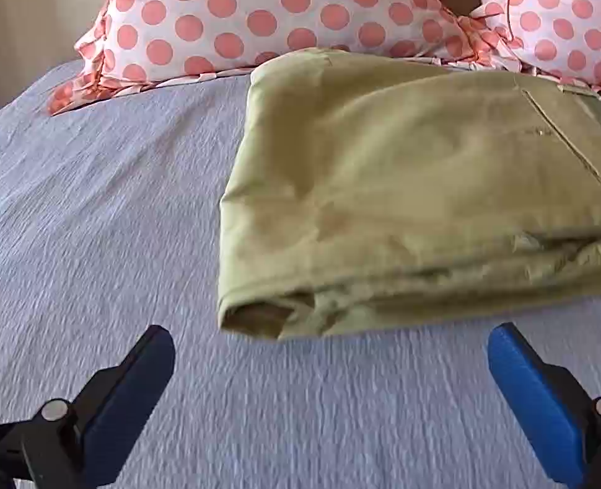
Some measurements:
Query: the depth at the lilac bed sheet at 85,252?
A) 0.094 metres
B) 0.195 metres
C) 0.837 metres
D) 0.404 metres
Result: B)
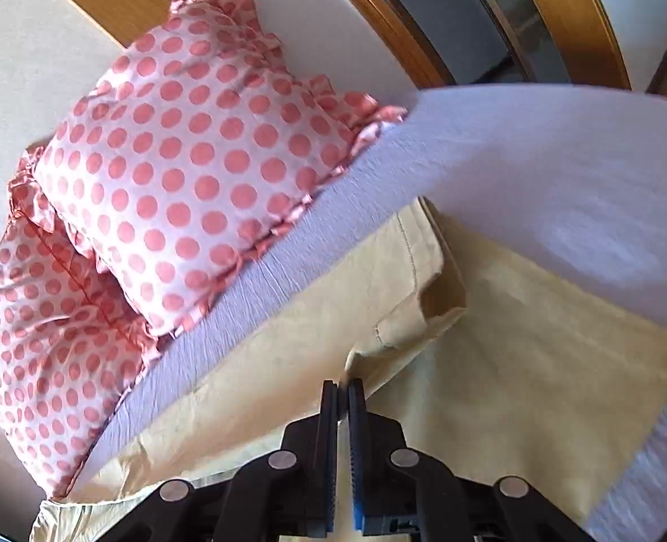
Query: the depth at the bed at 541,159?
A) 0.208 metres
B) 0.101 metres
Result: A)
